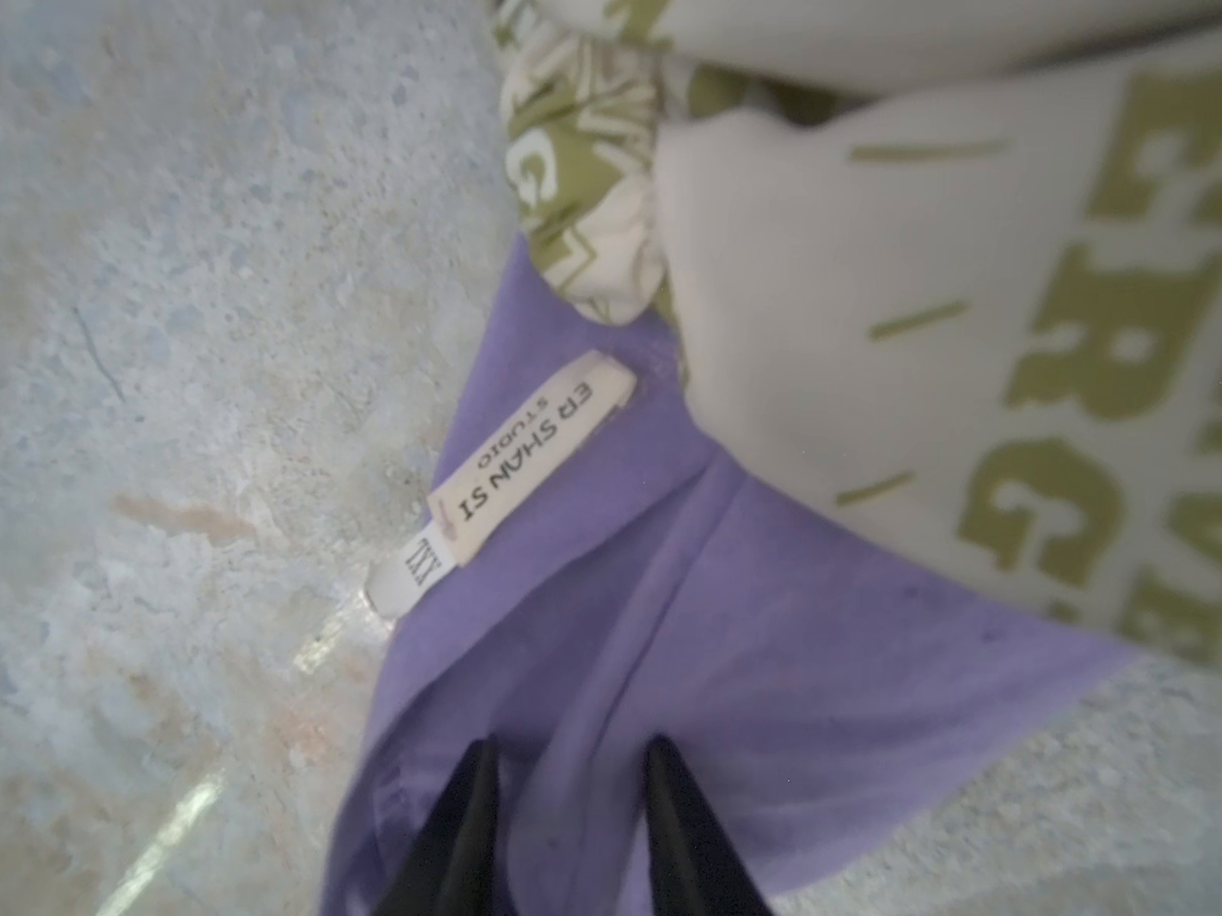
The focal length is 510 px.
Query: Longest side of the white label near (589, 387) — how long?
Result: 6.0 centimetres
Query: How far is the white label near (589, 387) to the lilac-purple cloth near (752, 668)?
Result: 5.1 centimetres
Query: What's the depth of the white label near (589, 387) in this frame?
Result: 8.4 centimetres
